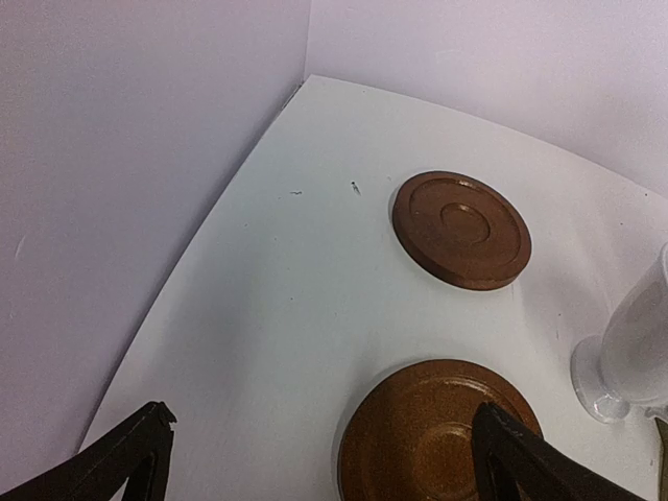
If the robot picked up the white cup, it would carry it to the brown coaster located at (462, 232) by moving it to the left in the frame.
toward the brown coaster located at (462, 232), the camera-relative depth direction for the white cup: farther
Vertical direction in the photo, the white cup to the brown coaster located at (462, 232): up.
